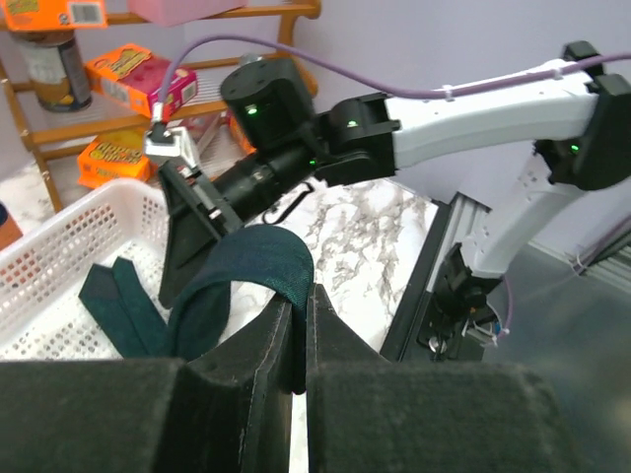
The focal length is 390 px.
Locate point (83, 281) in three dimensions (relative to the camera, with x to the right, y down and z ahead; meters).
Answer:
(-0.359, 0.061, 0.586)

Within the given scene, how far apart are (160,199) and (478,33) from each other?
613mm

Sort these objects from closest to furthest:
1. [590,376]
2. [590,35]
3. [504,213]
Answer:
[504,213] → [590,35] → [590,376]

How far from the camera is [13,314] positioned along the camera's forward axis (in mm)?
511

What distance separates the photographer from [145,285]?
1.970 feet

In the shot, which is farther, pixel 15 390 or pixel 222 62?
pixel 222 62

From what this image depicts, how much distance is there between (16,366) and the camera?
34 millimetres

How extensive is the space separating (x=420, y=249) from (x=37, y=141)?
66.3 cm

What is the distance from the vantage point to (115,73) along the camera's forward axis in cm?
58.4

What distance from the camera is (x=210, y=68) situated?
737 millimetres

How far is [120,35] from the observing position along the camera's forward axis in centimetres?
71.4

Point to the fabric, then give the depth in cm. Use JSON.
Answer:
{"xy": [252, 268], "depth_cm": 12.9}

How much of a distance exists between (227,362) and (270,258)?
0.061 metres

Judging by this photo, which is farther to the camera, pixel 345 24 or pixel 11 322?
pixel 345 24

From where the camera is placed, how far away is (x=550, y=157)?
401mm

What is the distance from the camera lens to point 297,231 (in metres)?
0.736

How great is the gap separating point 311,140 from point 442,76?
51.2 centimetres

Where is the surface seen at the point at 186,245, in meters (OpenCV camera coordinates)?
(-0.117, 0.004, 0.343)
